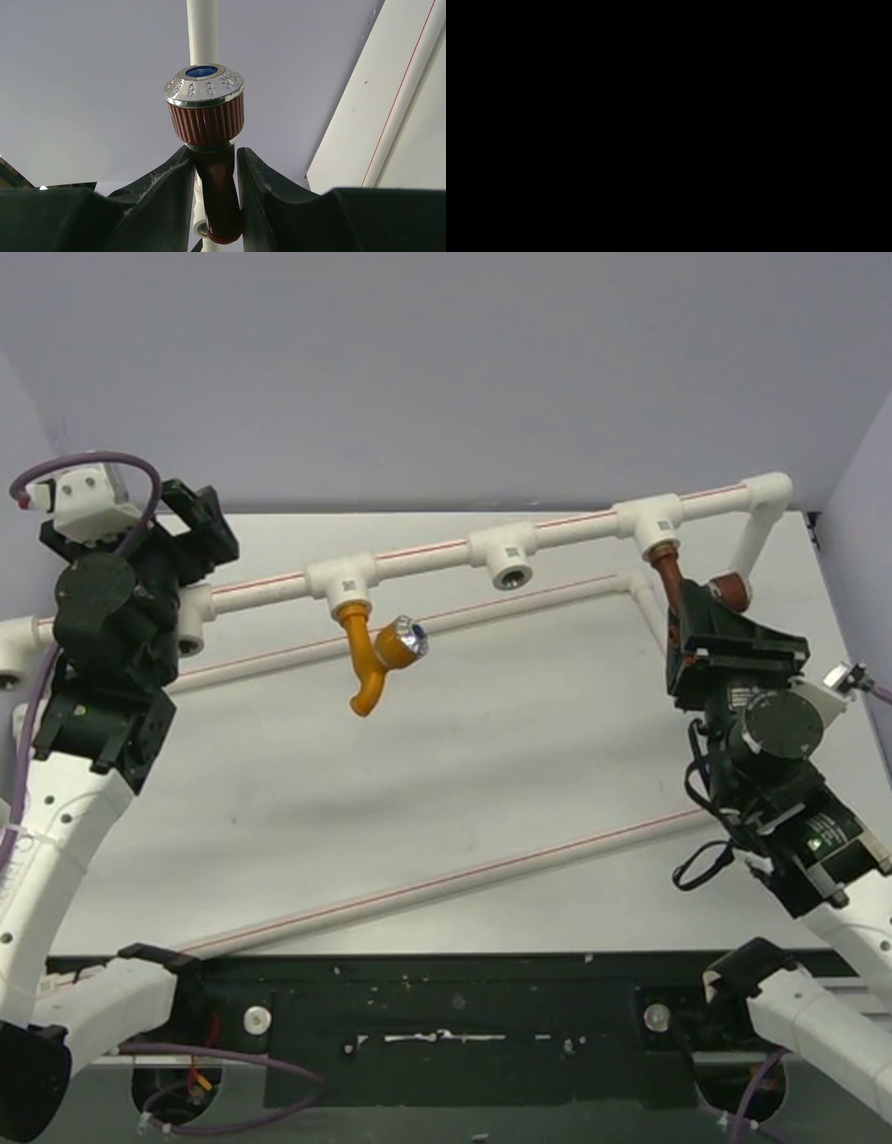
distance left right from fingers to the dark red-brown faucet near (206, 112)? In centimeters, please.
left by 0.3 cm

